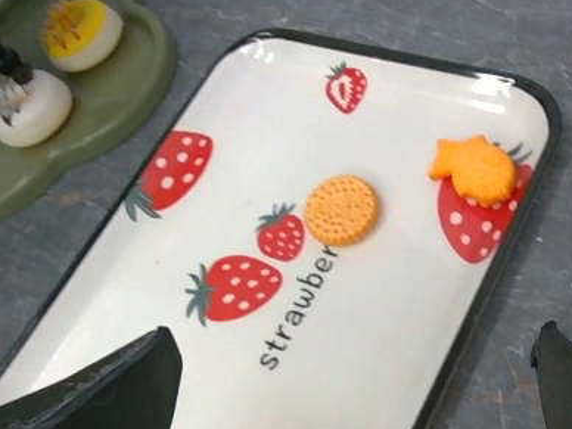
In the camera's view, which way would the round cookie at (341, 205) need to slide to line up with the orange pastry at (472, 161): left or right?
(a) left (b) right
(b) right
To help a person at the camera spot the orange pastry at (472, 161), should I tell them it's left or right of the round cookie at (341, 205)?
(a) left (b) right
(b) right
